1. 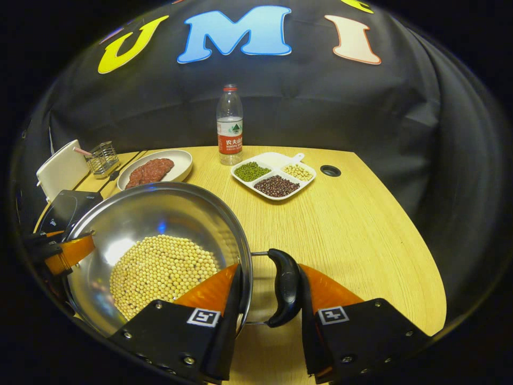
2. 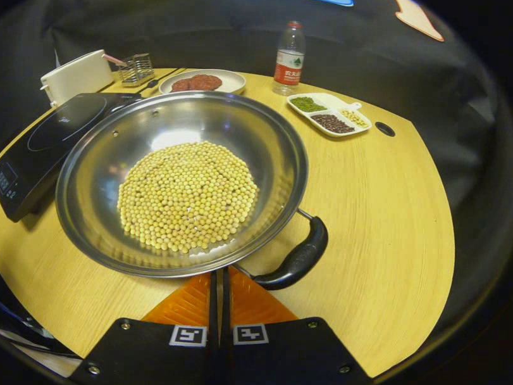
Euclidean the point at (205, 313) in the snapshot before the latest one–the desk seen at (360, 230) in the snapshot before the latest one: 27.8 centimetres
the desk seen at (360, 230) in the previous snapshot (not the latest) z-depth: 24.9 centimetres
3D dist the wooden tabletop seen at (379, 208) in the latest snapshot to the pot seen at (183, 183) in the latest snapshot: 27.8 centimetres
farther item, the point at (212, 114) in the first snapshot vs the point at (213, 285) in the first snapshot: the point at (212, 114) in the first snapshot
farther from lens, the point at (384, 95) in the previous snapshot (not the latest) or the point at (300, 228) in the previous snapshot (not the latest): the point at (384, 95) in the previous snapshot (not the latest)
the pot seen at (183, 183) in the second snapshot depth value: 22.4 centimetres
